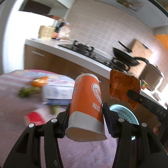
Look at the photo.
Operator: Camera distance of the orange peel @ (40, 81)?
Robot: roughly 11.4 inches
Operator: Estimate depth: the red wrapper @ (35, 116).
Robot: roughly 6.6 inches
Operator: How far is it from the spot at pixel (110, 37) over to the red wrapper @ (35, 116)?
Robot: roughly 41.8 inches
Operator: Which has the lower depth value, the spot at pixel (110, 37) or the spot at pixel (69, 149)?
Robot: the spot at pixel (69, 149)
